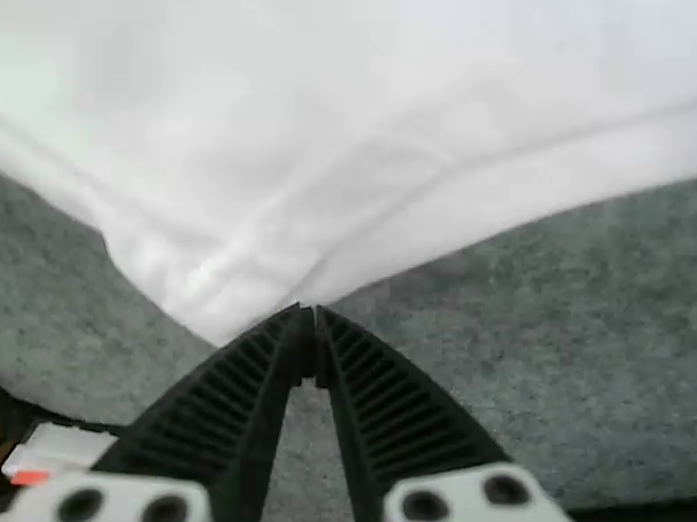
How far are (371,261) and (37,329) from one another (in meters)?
0.143

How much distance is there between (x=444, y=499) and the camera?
0.074 metres

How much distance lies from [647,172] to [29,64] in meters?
0.145

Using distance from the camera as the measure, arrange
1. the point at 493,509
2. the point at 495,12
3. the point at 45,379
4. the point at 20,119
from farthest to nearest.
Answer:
the point at 45,379 → the point at 20,119 → the point at 495,12 → the point at 493,509

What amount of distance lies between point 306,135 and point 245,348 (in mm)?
50

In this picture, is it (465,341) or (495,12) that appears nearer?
(495,12)

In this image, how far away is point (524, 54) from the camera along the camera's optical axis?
10.4 centimetres

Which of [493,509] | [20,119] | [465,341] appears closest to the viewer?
[493,509]

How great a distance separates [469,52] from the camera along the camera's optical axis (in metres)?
0.105

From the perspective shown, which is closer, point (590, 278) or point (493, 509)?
point (493, 509)

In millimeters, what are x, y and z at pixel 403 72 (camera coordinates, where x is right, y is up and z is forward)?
(12, 40, 110)

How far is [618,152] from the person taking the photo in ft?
0.376

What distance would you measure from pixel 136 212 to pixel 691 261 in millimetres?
144

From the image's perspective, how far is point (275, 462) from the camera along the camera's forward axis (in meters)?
0.238

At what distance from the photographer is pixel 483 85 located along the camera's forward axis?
4.30 inches

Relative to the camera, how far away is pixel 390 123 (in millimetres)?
118

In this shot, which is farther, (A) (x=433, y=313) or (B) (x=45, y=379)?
(B) (x=45, y=379)

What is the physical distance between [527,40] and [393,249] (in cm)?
5.8

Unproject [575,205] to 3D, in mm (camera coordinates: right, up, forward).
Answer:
(54, 13, 124)

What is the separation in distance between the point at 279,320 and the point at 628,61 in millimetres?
92

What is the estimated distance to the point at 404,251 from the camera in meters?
0.138

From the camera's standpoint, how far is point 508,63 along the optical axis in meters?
0.106

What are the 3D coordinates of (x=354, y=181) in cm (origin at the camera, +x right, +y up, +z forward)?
(0.1, 1.9, 12.7)
